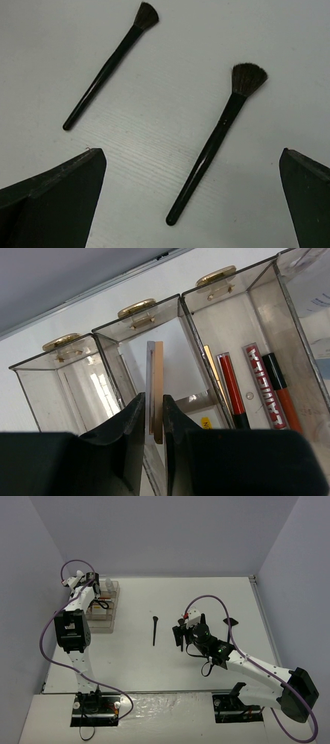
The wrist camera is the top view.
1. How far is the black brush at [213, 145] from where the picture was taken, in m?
0.293m
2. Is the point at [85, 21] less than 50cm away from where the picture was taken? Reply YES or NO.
YES
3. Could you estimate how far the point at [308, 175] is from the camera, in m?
0.109m
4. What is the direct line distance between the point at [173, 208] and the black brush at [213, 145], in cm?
7.2cm
